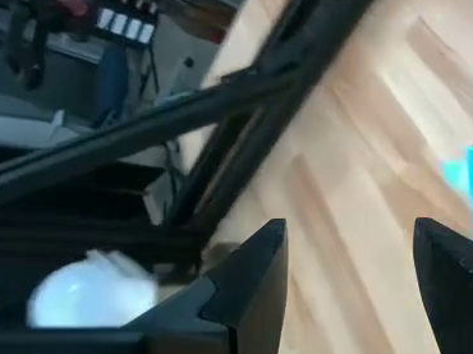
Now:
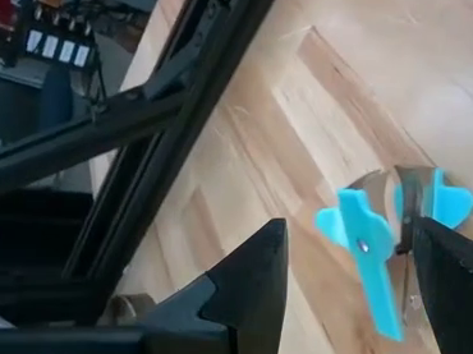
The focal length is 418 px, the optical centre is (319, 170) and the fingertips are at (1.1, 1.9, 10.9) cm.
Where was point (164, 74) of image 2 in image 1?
[283, 55]
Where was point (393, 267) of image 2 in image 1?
out of view
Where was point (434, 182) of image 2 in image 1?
out of view
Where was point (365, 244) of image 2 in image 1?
out of view
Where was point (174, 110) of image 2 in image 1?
[285, 86]
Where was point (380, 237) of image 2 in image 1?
out of view
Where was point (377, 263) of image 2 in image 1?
out of view
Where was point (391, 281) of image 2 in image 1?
out of view
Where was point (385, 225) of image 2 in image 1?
out of view
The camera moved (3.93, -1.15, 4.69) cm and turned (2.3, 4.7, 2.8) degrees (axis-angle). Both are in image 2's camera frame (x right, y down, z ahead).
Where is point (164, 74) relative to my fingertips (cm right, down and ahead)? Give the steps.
In image 1: (283, 55)
Lens distortion: small
With the camera's turn undone = (283, 55) rotated by (-2.3, -4.7, -2.8) degrees = (243, 74)
Disparity in x = 243 - 164 = 79 px
Pixels from centre = 243 - 319 = -76 px
Depth = (focal length * move right - pixels from centre * move ahead) / disparity = (418 * 3.93 - (-76) * 4.69) / 79 = (1642.74 - (-356.44)) / 79 = 1999.18 / 79 = 25.3 cm
Right of the camera = (x - centre x) * depth / focal length = (164 - 319) * 25.3 / 418 = -9.4 cm
Down from the camera = (y - centre y) * depth / focal length = (74 - 170) * 25.3 / 418 = -5.8 cm
From the fingertips = (right, down, depth) - fingertips = (-9.4, -5.8, 25.3) - (1.1, 1.9, 10.9) = (-10.5, -7.7, 14.4) cm
Between the fingers? no
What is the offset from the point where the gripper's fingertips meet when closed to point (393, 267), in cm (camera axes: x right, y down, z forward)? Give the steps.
In image 1: out of view, so can't triangulate
Depth by eye ~ 12.9 cm
Right of the camera = (x - centre x) * depth / focal length = (393 - 319) * 12.9 / 418 = 2.3 cm
Down from the camera = (y - centre y) * depth / focal length = (267 - 170) * 12.9 / 418 = 3.0 cm
From the fingertips = (right, down, depth) - fingertips = (2.3, 3.0, 12.9) - (1.1, 1.9, 10.9) = (1.2, 1.1, 2.0) cm
Between the fingers? maybe
